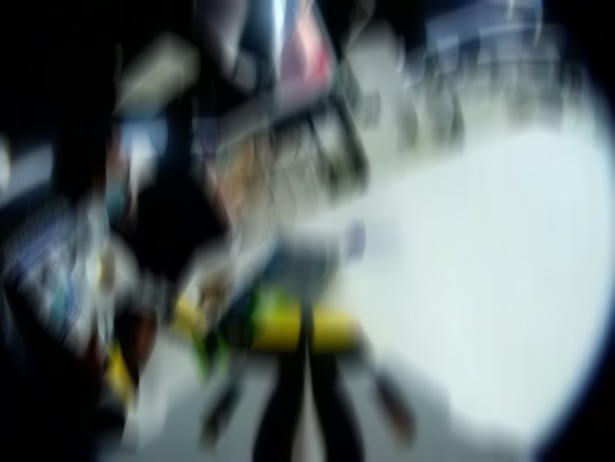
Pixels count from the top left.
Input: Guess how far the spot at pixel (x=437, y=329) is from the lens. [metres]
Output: About 0.092 metres.
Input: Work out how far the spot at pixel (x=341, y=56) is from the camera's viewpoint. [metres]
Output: About 3.411 metres.
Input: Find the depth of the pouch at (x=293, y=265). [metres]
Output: About 0.193 metres.
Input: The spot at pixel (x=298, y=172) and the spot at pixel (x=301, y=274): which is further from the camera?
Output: The spot at pixel (x=298, y=172).
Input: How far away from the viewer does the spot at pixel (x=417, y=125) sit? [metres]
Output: About 2.869 metres.
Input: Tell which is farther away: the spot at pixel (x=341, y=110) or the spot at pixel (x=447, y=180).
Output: The spot at pixel (x=341, y=110).
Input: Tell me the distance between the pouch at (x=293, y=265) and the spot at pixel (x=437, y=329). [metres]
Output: About 0.139 metres.
